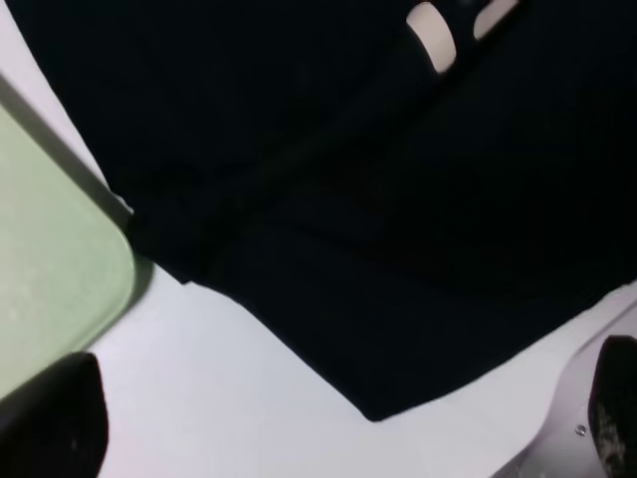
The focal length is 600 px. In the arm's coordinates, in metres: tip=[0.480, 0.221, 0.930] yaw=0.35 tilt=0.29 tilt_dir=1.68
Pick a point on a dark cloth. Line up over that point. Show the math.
Dark cloth: pixel (410, 224)
Where the gripper would land: (302, 253)
Error right in the image ≈ 0.059 m
Error up in the image ≈ 0.015 m
Image right, in the arm's axes = (cos(yaw), sin(yaw)) = (cos(0.35), sin(0.35)) = (0.939, 0.343)
Image up, in the arm's axes = (-sin(yaw), cos(yaw)) = (-0.343, 0.939)
Move = error right × image right + error up × image up = 0.059 × (0.939, 0.343) + 0.015 × (-0.343, 0.939) = (0.050, 0.034) m
Goal = tip + move = (0.480, 0.221) + (0.050, 0.034) = (0.530, 0.255) m
Distance to move = √(0.050² + 0.034²) = 0.060 m
Already lined up (within 0.02 m)? 0.060 ≥ 0.02, so no
